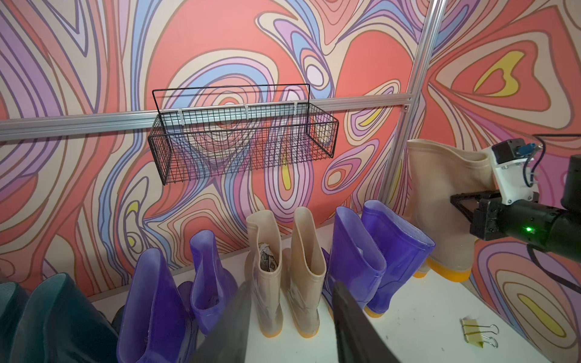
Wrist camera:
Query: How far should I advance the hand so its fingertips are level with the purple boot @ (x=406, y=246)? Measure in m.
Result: Along the gripper's pointing direction, the purple boot @ (x=406, y=246) lies ahead of the fingertips by 0.25 meters.
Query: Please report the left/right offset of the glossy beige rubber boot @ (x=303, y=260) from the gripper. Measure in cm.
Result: I need to move sideways to line up with the glossy beige rubber boot @ (x=303, y=260), and the move is 2 centimeters right.
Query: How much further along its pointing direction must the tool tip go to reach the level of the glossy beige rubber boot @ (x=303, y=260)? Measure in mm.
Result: Counting only the direction the gripper points, the glossy beige rubber boot @ (x=303, y=260) is ahead of the jaw tips by 204 millimeters.
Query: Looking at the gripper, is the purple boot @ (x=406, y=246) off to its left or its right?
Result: Measured against the claw, the purple boot @ (x=406, y=246) lies right.
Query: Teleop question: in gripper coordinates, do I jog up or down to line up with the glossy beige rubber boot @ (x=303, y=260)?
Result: In gripper coordinates, pointing straight at the glossy beige rubber boot @ (x=303, y=260) requires the gripper to move down.
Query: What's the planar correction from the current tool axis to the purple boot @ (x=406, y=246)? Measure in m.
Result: To line the gripper up with the purple boot @ (x=406, y=246) in its own frame, it should move 0.24 meters right and 0.22 meters down.
